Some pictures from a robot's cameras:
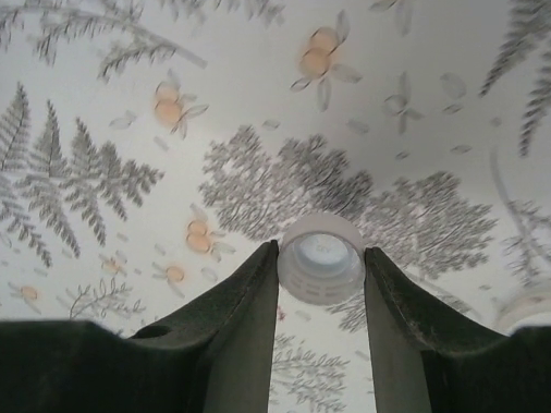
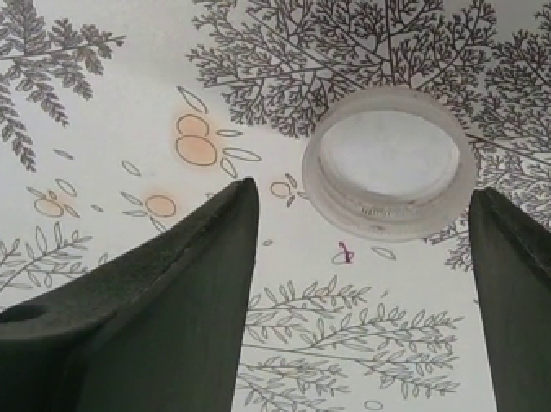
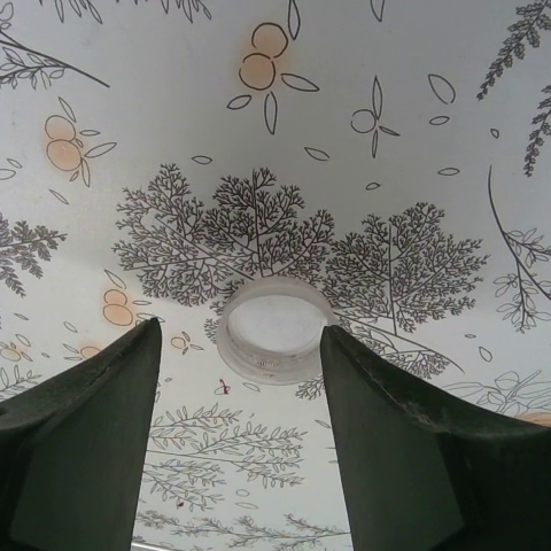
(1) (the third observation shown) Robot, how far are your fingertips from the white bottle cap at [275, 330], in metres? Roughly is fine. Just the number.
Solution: 0.02
